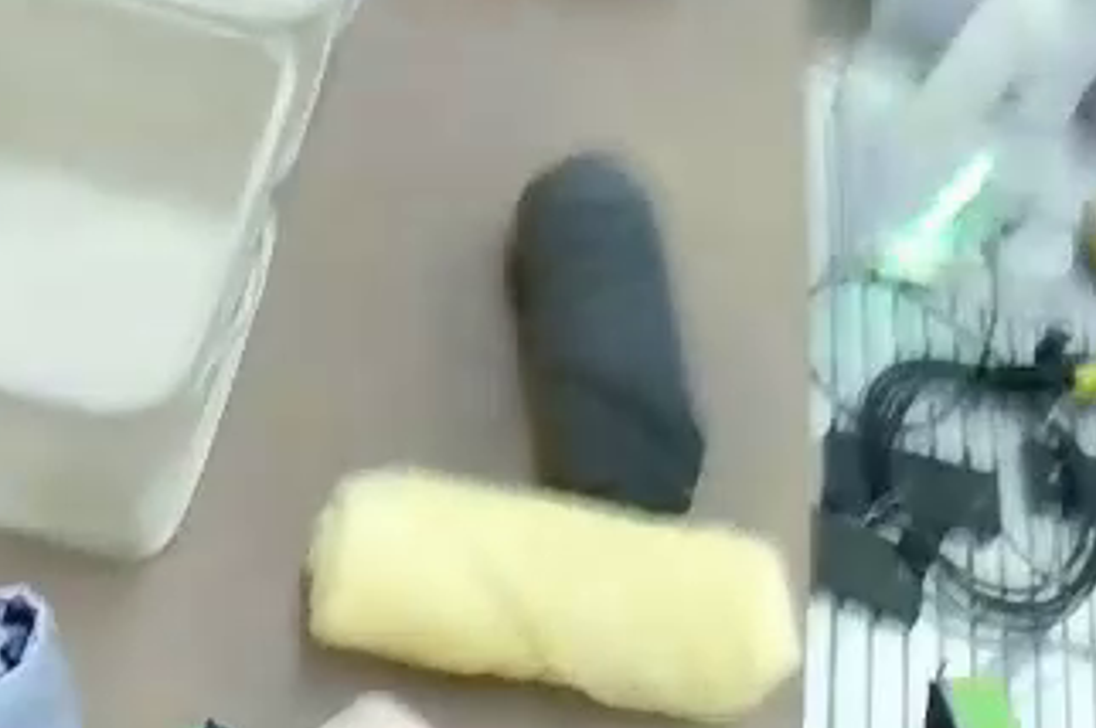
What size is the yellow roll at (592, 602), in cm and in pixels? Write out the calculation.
Actual size ≈ 22.9 cm
Edges: (311, 549), (796, 641)
Apparent size = √((796 - 311)² + (641 - 549)²) = 494 px
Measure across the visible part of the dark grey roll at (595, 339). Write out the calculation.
Actual size ≈ 8.5 cm
Edges: (518, 352), (676, 326)
Apparent size = √((676 - 518)² + (352 - 326)²) = 160 px
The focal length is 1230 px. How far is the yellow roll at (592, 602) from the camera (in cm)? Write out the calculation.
Depth = focal length · actual size / apparent size = 1230 · 22.9 / 494 = 57.0 cm
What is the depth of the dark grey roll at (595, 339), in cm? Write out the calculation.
Depth = focal length · actual size / apparent size = 1230 · 8.5 / 160 = 65.3 cm
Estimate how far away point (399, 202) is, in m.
0.716
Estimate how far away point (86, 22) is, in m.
0.576
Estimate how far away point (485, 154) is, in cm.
75.2
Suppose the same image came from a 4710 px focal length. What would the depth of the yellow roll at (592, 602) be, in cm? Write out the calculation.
Depth = focal length · actual size / apparent size = 4710 · 22.9 / 494 = 218.3 cm
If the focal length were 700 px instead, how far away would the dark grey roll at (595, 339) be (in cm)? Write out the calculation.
Depth = focal length · actual size / apparent size = 700 · 8.5 / 160 = 37.2 cm
